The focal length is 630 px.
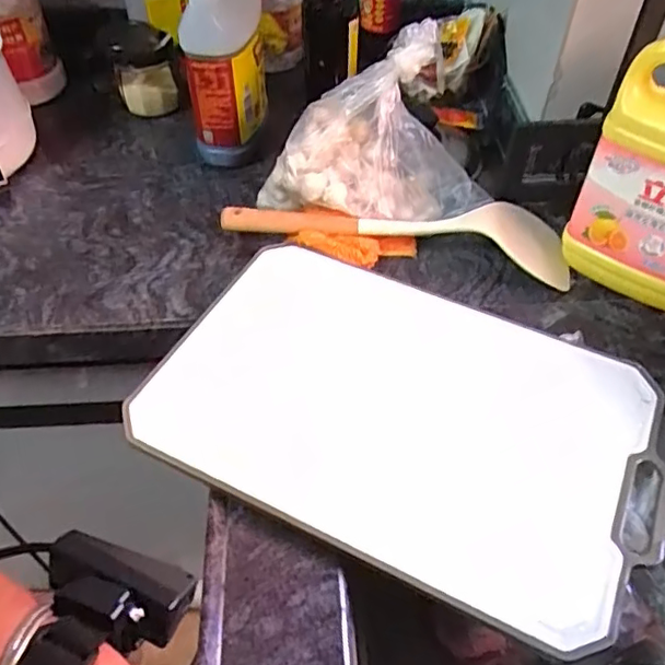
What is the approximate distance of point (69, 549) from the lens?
0.304 meters

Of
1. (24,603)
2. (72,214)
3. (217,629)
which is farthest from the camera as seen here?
(72,214)

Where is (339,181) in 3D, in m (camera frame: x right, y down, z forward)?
(0.007, -0.151, 0.629)

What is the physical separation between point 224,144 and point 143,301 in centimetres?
24.4

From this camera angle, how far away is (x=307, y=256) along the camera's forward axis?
0.621 metres

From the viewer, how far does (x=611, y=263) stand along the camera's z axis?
59.0 centimetres

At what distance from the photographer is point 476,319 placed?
0.592 metres

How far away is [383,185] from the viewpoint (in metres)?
0.653

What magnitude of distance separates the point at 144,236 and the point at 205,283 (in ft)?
0.347

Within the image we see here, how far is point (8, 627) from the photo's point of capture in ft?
0.865

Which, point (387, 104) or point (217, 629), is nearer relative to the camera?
point (217, 629)

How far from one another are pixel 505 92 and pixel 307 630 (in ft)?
2.102

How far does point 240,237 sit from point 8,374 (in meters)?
0.284

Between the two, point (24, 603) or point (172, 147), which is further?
point (172, 147)

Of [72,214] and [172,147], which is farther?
[172,147]

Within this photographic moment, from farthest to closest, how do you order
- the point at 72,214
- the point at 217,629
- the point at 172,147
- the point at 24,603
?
the point at 172,147
the point at 72,214
the point at 217,629
the point at 24,603

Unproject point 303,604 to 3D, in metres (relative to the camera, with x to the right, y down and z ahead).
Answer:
(-0.020, 0.185, 0.428)

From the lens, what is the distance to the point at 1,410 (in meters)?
0.719

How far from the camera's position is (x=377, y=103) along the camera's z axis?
2.024ft

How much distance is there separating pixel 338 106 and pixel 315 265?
0.515 feet

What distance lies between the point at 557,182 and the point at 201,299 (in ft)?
1.293

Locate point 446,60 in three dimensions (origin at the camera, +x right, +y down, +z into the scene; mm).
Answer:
(145, -345, 798)

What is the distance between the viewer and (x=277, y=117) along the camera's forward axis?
1.010 metres
